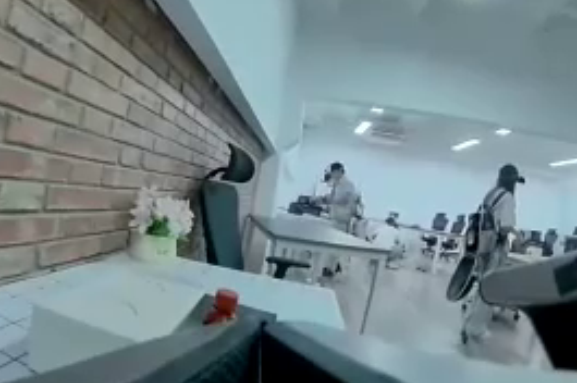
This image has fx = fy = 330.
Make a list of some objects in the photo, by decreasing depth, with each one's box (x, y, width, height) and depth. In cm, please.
- white table: [248, 213, 140, 120], 240.6 cm
- black office chair: [198, 144, 111, 135], 149.4 cm
- potted white flower: [131, 187, 63, 74], 84.0 cm
- white box: [26, 274, 176, 98], 29.3 cm

